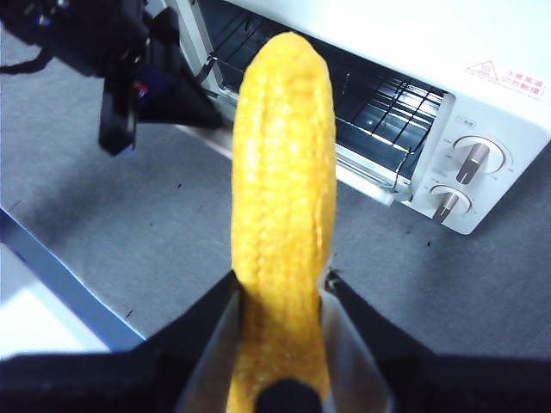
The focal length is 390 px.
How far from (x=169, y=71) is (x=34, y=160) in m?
0.340

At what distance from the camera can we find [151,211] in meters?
0.473

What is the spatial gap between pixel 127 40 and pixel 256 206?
0.222 metres

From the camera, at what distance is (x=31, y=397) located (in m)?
0.053

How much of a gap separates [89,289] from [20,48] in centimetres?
45.3

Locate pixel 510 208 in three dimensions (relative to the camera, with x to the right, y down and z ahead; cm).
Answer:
(25.4, 0.4, 43.5)

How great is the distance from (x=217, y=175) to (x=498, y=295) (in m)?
0.339

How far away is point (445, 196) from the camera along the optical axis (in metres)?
0.350

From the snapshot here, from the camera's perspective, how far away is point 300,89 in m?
0.110

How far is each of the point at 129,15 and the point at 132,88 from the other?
49 mm

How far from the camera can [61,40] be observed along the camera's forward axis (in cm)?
25.3

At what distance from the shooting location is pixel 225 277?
121 mm

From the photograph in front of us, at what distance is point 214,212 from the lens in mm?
465

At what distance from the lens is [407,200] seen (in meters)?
0.407

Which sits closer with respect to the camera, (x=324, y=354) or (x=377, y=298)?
(x=324, y=354)

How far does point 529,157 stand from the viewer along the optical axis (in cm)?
26.7

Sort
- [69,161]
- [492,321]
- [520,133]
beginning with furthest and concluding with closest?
[69,161]
[492,321]
[520,133]

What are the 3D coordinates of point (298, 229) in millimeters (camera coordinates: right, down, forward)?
(5, 7, 112)

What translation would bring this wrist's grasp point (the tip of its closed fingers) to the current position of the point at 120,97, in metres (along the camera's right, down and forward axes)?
(-0.114, -0.102, 0.143)

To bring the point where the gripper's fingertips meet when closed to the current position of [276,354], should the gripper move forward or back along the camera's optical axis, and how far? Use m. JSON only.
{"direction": "back", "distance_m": 0.018}

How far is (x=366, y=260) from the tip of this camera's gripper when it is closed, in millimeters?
306

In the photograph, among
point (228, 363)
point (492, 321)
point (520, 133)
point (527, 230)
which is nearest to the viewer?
point (228, 363)

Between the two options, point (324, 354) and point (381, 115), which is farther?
point (381, 115)

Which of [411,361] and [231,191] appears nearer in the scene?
[411,361]

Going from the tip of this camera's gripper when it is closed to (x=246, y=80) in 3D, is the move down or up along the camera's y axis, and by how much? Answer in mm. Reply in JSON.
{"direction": "up", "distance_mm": 63}

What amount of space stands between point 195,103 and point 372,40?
0.493 feet

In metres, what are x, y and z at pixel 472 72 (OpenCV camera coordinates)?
(0.128, -0.090, 0.263)
